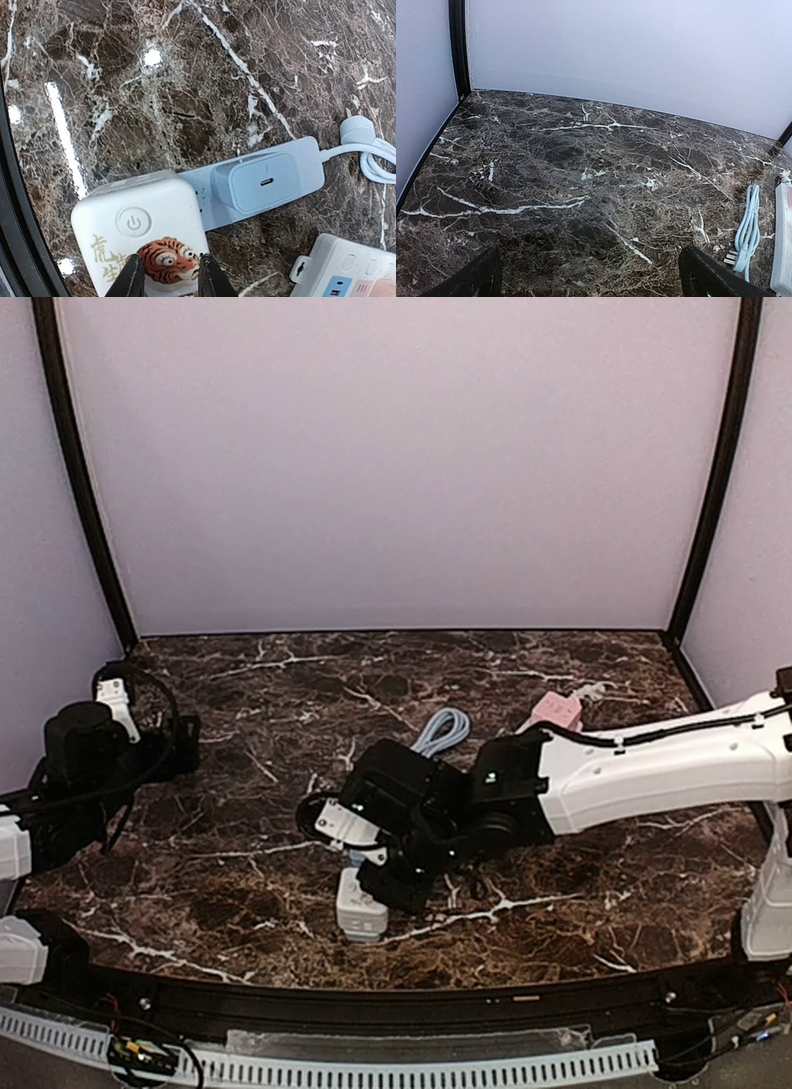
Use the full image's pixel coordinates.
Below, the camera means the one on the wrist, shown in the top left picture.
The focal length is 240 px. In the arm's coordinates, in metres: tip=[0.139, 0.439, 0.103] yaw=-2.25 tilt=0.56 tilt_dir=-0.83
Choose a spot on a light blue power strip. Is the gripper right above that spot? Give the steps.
Light blue power strip: at (310, 162)
Where the gripper would land: (172, 264)
Gap right in the picture ≈ 0.113 m
Gap up in the picture ≈ 0.043 m
Picture right, in the arm's axes = (cos(yaw), sin(yaw)) = (cos(-2.25), sin(-2.25)) = (-0.628, -0.778)
Picture up, in the arm's axes = (-sin(yaw), cos(yaw)) = (0.778, -0.628)
Move = gap right × picture right + gap up × picture up = 0.113 × (-0.628, -0.778) + 0.043 × (0.778, -0.628) = (-0.038, -0.115) m
Goal = tip + move = (0.139, 0.439) + (-0.038, -0.115) = (0.101, 0.324) m
Distance to move = √((-0.038)² + (-0.115)²) = 0.121 m
Lined up (within 0.02 m)? 0.121 ≥ 0.02, so no
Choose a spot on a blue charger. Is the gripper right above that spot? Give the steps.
Blue charger: at (259, 180)
Where the gripper would land: (172, 264)
Gap right in the picture ≈ 0.048 m
Gap up in the picture ≈ 0.035 m
Picture right, in the arm's axes = (cos(yaw), sin(yaw)) = (cos(-2.25), sin(-2.25)) = (-0.628, -0.778)
Picture up, in the arm's axes = (-sin(yaw), cos(yaw)) = (0.778, -0.628)
Move = gap right × picture right + gap up × picture up = 0.048 × (-0.628, -0.778) + 0.035 × (0.778, -0.628) = (-0.003, -0.059) m
Goal = tip + move = (0.139, 0.439) + (-0.003, -0.059) = (0.136, 0.380) m
Distance to move = √((-0.003)² + (-0.059)²) = 0.059 m
Lined up (within 0.02 m)? 0.059 ≥ 0.02, so no
